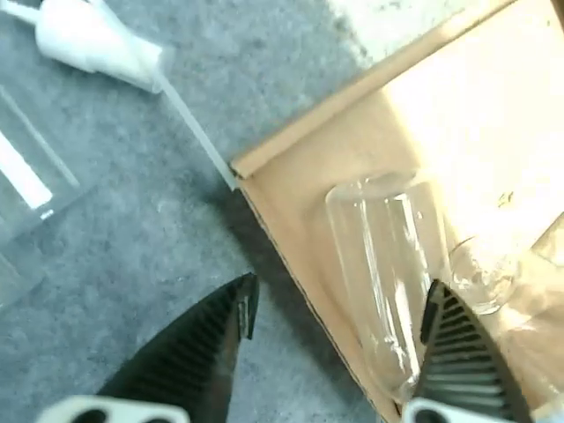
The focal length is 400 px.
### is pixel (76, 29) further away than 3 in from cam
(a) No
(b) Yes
b

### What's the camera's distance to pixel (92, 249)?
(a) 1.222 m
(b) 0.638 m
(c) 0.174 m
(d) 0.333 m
c

